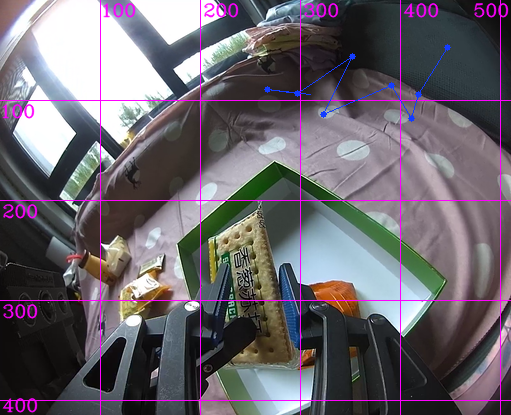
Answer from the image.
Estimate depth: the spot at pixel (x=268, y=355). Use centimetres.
around 9.4 cm
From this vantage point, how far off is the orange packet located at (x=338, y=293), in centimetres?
around 16.5 cm
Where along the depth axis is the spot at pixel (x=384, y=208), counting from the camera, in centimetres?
around 23.5 cm
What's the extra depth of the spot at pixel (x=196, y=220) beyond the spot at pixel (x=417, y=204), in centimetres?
around 22.6 cm
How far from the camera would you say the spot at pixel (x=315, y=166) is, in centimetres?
around 35.1 cm
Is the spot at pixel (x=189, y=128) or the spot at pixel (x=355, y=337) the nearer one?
the spot at pixel (x=355, y=337)
